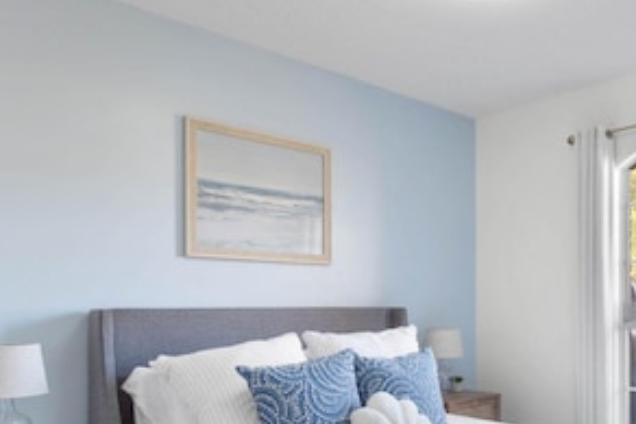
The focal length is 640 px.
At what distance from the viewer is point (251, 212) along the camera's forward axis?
11.2 ft

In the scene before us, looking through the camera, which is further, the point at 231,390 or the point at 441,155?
the point at 441,155

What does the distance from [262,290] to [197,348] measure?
0.51m

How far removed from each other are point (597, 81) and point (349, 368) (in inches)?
92.7

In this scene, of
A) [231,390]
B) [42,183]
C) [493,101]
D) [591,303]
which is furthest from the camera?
[493,101]

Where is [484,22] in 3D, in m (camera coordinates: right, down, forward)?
(0.79, -0.88, 3.06)

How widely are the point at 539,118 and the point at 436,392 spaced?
2.12 m

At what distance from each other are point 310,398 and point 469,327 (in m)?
2.20

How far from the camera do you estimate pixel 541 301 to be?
12.7 ft

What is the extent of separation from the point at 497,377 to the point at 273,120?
216cm

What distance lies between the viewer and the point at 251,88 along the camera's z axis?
139 inches

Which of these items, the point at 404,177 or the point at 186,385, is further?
the point at 404,177

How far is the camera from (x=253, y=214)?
3.43 meters

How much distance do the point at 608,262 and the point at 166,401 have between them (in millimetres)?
2467

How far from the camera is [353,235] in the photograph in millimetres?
3798

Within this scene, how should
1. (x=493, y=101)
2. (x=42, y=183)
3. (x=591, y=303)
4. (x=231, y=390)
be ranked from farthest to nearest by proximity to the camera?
(x=493, y=101) → (x=591, y=303) → (x=42, y=183) → (x=231, y=390)

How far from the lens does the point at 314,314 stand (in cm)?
344

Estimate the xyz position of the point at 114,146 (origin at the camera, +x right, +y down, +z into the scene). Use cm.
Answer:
(-85, -26, 311)

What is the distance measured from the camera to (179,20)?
3330mm

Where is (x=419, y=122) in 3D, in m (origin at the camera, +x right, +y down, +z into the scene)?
(0.66, -0.56, 4.20)

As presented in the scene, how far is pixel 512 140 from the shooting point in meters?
4.21

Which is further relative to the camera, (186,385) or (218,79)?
(218,79)

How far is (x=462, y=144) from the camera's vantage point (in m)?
4.42
